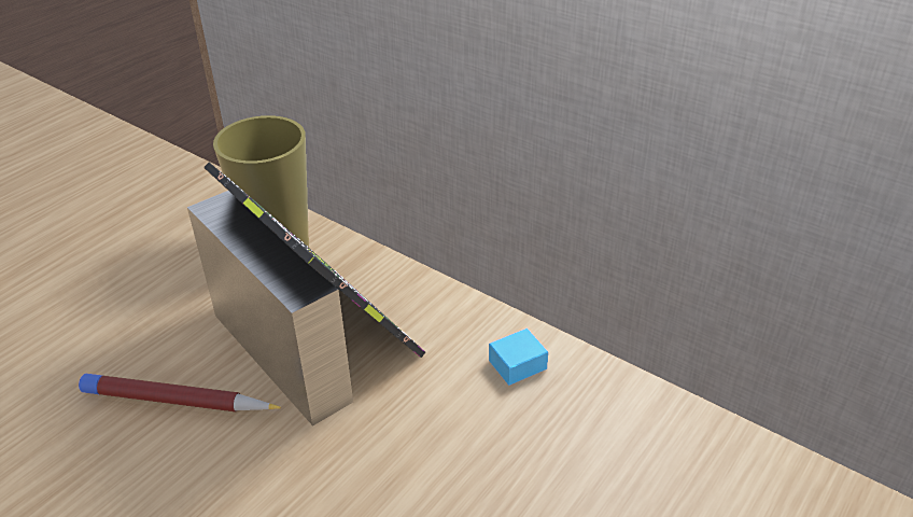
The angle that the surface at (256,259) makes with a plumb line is 90 deg.
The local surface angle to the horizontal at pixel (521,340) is 0 deg.
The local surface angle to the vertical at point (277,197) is 6 deg.
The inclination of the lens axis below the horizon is 39 deg.
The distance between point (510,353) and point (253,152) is 0.264 metres.
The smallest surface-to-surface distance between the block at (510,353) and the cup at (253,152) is 0.186 metres.
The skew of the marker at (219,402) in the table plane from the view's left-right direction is 10 deg.
